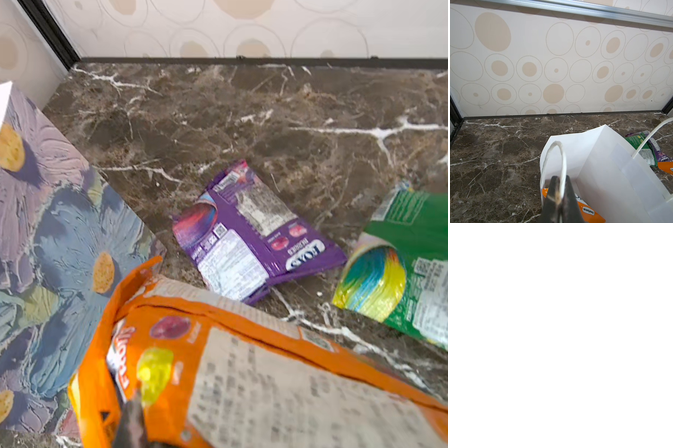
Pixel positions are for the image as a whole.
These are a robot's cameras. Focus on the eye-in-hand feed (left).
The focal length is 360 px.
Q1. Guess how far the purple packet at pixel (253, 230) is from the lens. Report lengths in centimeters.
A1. 39.2 centimeters, roughly.

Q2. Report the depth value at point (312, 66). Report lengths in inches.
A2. I'd estimate 20.8 inches.

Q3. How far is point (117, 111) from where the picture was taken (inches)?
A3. I'd estimate 24.0 inches.

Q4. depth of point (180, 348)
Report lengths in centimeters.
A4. Its depth is about 9.3 centimeters.

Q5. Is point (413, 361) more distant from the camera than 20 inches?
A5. no

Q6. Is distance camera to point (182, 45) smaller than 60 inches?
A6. yes

